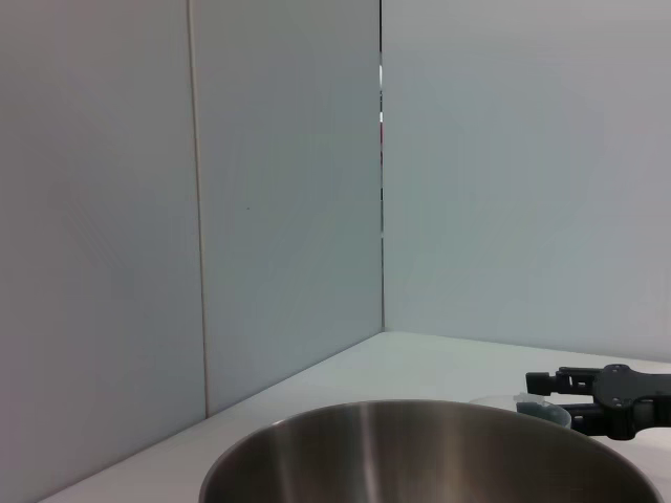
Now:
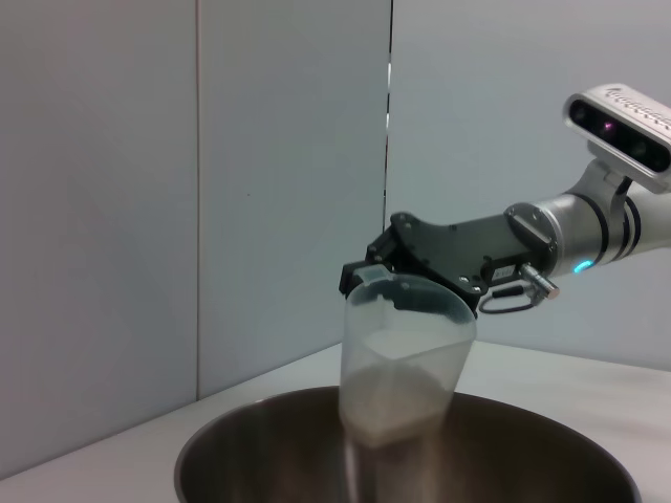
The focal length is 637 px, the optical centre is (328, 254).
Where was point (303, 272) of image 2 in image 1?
[306, 280]
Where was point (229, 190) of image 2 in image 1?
[229, 202]
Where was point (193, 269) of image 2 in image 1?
[197, 285]
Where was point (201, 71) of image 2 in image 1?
[195, 85]
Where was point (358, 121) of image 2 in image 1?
[352, 123]
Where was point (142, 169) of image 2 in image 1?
[141, 188]
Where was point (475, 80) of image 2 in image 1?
[468, 76]
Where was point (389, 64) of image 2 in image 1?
[379, 64]
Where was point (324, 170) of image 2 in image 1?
[322, 175]
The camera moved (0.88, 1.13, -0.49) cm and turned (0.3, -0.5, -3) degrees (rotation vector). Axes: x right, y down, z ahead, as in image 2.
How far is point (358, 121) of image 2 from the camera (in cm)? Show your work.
In image 1: (352, 123)
Lens distortion: small
Without the rotation = (352, 123) rotated by (-0.3, 0.5, 3) degrees = (364, 128)
Shift in y = 128 - 121 = 7 px, too small to triangulate
Depth ≈ 87.4 cm
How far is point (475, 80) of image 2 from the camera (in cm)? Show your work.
In image 1: (468, 76)
Lens distortion: small
Without the rotation = (468, 76) rotated by (-0.3, 0.5, 3) degrees = (483, 87)
Shift in x = 483 - 475 = 8 px, too small to triangulate
Depth ≈ 88.4 cm
